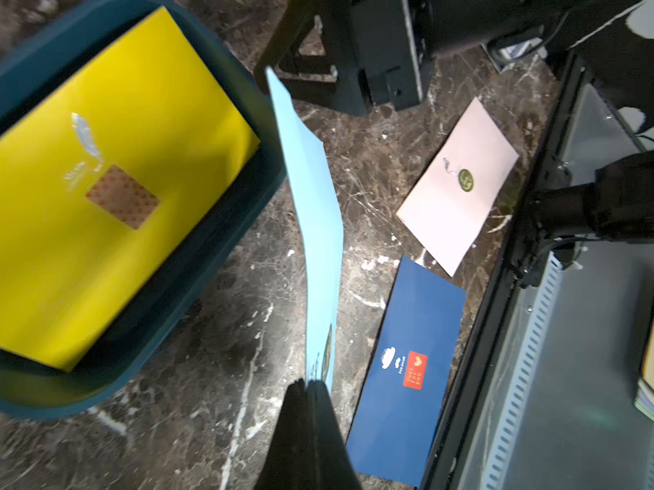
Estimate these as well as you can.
(1) Say the depth of the spot at <295, 461>.
Solution: Approx. 6 centimetres
(2) Depth check: is the spot at <238, 34> in front of the spot at <571, 230> from the camera's point of view? (Y/N)
Solution: Y
(3) If I'm looking through this camera, how far away is the spot at <230, 267>?
Solution: Approx. 25 centimetres
